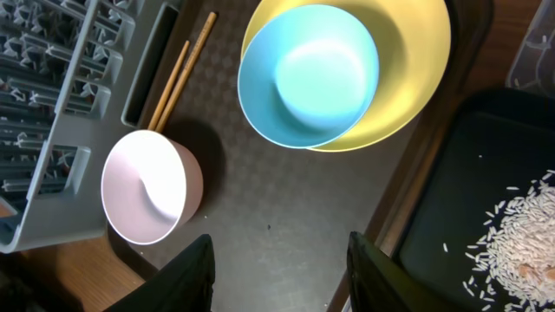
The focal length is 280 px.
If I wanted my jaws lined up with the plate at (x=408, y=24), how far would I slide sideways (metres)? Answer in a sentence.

Seen from the wrist camera, the plate at (x=408, y=24) is offset from the fingertips by 0.114 metres right.

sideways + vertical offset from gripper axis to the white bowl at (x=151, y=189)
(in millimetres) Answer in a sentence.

The sideways and vertical offset from the gripper's axis to the white bowl at (x=151, y=189) is 154 millimetres left and 111 millimetres down.

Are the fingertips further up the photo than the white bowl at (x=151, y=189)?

No.

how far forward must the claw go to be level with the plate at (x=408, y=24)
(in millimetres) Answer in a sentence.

Only counting the approach direction, the plate at (x=408, y=24) is forward of the fingertip plane by 195 millimetres.

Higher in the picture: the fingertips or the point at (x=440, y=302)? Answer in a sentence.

In the picture, the fingertips appear higher than the point at (x=440, y=302).

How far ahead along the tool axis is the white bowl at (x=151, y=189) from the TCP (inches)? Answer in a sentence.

Along where the gripper points, the separation between its tips and the white bowl at (x=151, y=189) is 8.8 inches.

